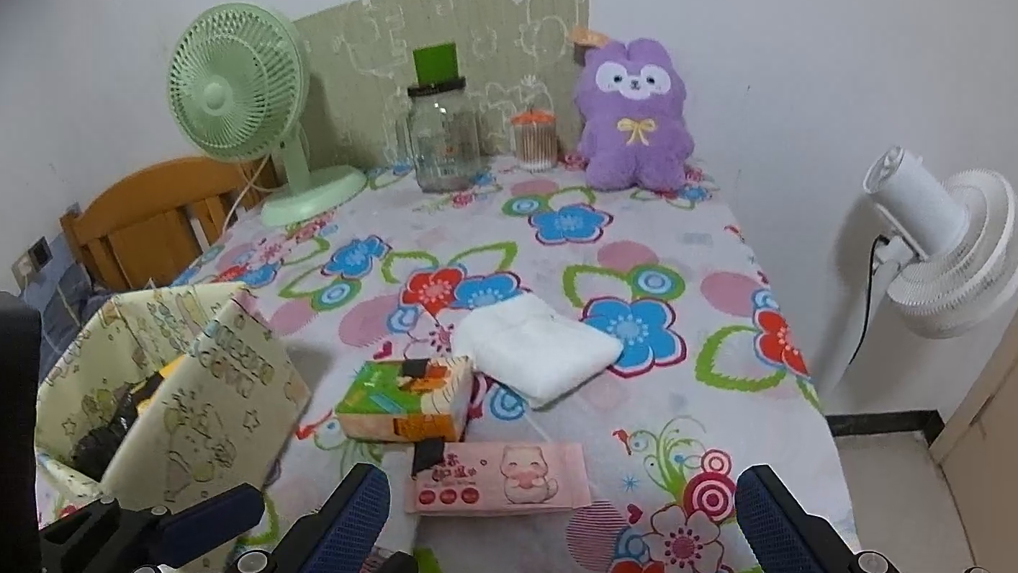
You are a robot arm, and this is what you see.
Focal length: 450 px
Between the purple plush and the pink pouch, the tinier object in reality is the pink pouch.
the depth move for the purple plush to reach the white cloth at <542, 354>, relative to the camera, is closer
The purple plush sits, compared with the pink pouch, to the right in the photo.
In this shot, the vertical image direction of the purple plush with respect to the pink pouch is up.
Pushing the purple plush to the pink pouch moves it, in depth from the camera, closer
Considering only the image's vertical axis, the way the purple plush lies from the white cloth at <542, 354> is up.
